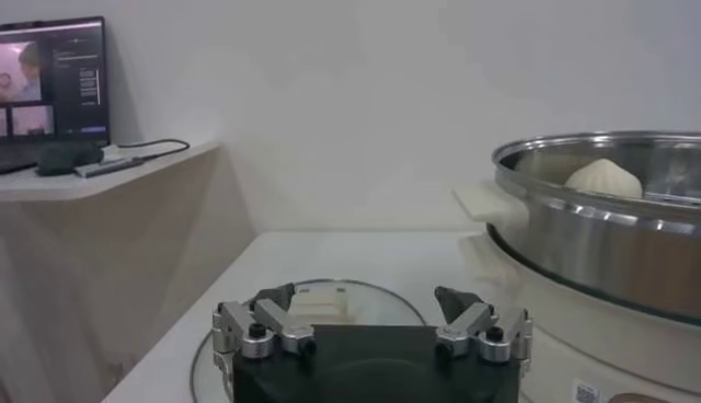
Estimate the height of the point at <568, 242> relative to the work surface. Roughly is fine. around 188 millimetres
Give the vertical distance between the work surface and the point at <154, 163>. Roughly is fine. around 207 millimetres
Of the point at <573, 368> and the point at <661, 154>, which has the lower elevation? the point at <573, 368>
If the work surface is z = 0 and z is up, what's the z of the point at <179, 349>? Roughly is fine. around 0 millimetres
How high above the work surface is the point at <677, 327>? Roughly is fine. around 152 millimetres
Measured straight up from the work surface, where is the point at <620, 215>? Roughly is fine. around 218 millimetres
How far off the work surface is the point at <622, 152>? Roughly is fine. around 202 millimetres
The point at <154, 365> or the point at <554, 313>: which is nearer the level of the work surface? the point at <154, 365>
